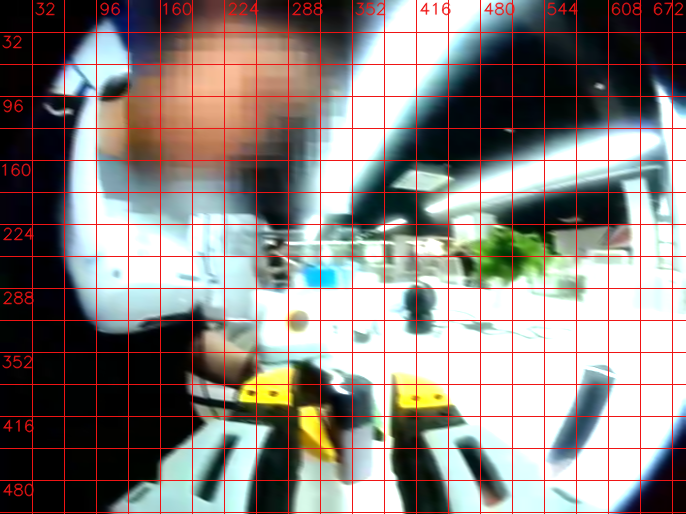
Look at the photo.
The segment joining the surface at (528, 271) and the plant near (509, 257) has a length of 0.09 meters.
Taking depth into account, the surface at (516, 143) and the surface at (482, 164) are 0.86 meters apart.
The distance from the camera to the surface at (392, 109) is 2.23 meters.
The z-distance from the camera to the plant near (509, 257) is 0.67 meters.
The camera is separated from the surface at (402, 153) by 3.24 meters.
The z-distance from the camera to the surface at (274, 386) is 0.08 meters.
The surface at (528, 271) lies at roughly 0.63 meters from the camera.
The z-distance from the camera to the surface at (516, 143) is 2.28 meters.
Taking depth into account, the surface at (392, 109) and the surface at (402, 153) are 1.07 meters apart.
